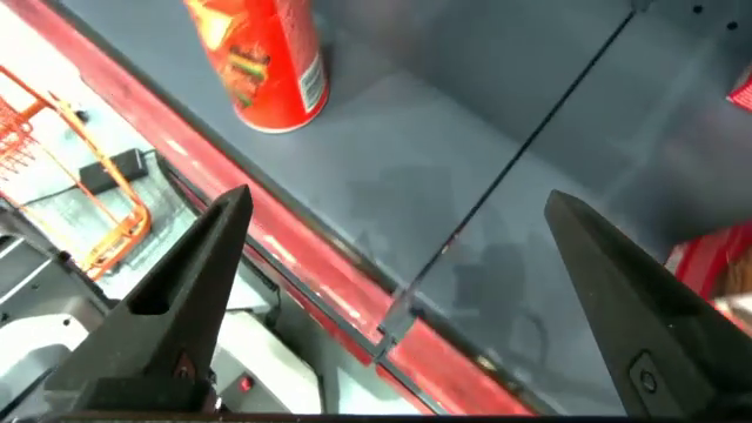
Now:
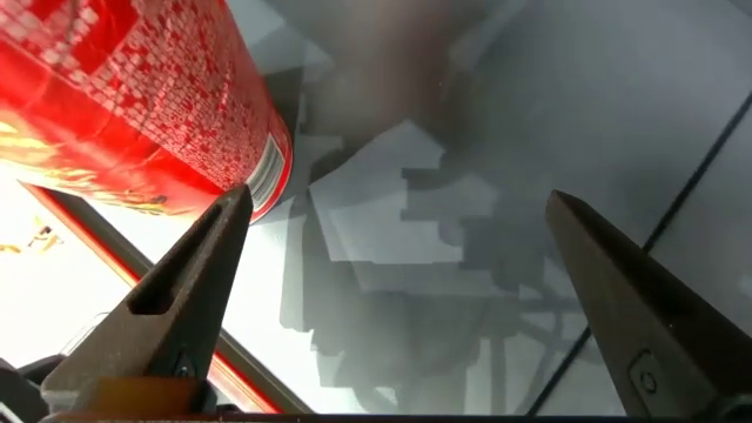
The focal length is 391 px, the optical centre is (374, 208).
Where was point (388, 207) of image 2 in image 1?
[372, 107]
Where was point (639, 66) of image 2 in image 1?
[549, 21]
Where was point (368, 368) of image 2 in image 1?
[358, 201]
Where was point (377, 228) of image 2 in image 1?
[365, 120]
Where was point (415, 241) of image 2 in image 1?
[391, 127]
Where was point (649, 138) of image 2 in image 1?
[557, 63]
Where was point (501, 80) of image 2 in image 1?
[450, 33]
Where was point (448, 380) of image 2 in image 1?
[413, 209]
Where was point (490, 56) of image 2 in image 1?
[442, 19]
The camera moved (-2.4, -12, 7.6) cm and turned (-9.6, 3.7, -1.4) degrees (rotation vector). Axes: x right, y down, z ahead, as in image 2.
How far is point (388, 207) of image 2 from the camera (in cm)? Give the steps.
Match in image 1: (372, 107)
Lens distortion: small
Corrected for the turn = (372, 107) rotated by (9.6, -3.7, 1.4) degrees = (349, 33)
Shift in y = 33 − 207 = -174 px
Pixels from centre = 33 − 208 = -175 px
Depth = (focal length × move down − pixels from centre × move ahead) / shift = (391 × (-12) − (-175) × 7.6) / (-174) = (-4692 − (-1330)) / (-174) = -3362 / (-174) = 19.3 cm
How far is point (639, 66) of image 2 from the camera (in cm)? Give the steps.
Match in image 1: (549, 21)
Lens distortion: small
Corrected for the turn = (549, 21) rotated by (9.6, -3.7, 1.4) degrees = (541, -56)
Shift in y = -56 − 66 = -122 px
Pixels from centre = -56 − 208 = -264 px
Depth = (focal length × move down − pixels from centre × move ahead) / shift = (391 × (-12) − (-264) × 7.6) / (-122) = (-4692 − (-2006.4)) / (-122) = -2685.6 / (-122) = 22.0 cm
